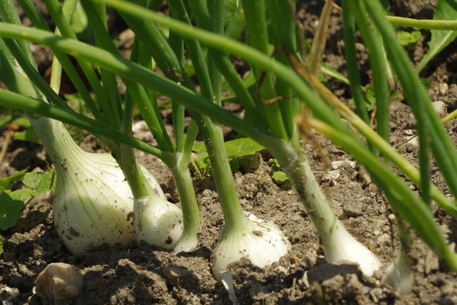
Q: Determine whether the onion at column 87, row 192 is narrower than 0.1 m. Reply YES or NO.
A: YES
Q: Which of the two, the onion at column 87, row 192 or the weed leaf at column 39, row 182, is further from the camera? Reply in plain English.
A: Comparing the onion at column 87, row 192 with the weed leaf at column 39, row 182, the object at greater depth is the weed leaf.
Q: I'd like the distance from the camera to the broad green leaf at column 229, row 150. Reply in plain English.
A: The distance from the camera to the broad green leaf at column 229, row 150 comes out to 0.334 m.
